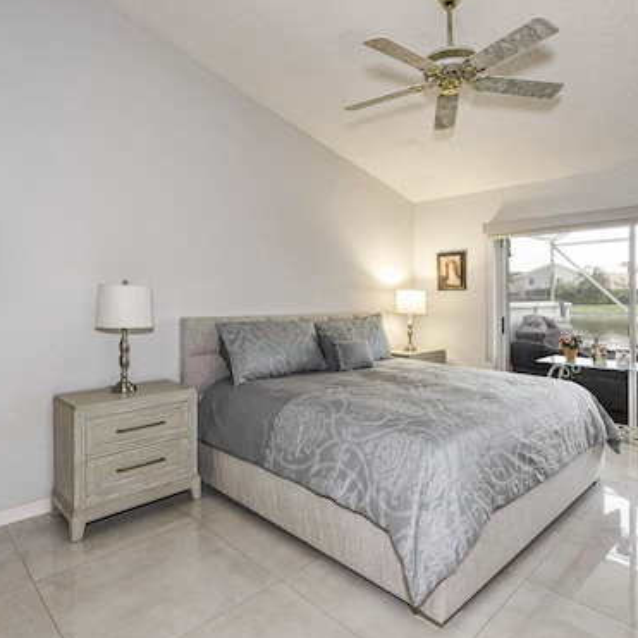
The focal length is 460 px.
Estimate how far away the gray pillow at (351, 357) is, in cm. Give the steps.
Edge pixels: (335, 356), (372, 357)
True size ≈ 29.4 cm
Size in the image = √((372 − 335)² + (357 − 356)²) = 37 px
Depth = focal length × true size ÷ size in the image = 460 × 29.4 ÷ 37 = 365.5 cm
